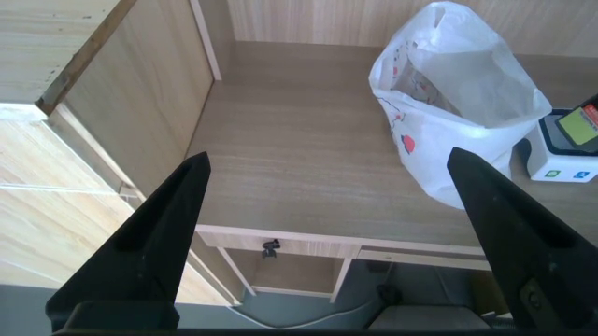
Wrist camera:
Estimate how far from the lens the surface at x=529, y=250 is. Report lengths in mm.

84

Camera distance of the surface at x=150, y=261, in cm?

8.3

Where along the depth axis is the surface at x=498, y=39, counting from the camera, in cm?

52.6

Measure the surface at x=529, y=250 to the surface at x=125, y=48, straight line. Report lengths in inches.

16.2

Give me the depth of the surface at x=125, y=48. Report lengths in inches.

14.0

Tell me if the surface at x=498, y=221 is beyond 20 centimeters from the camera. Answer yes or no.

no

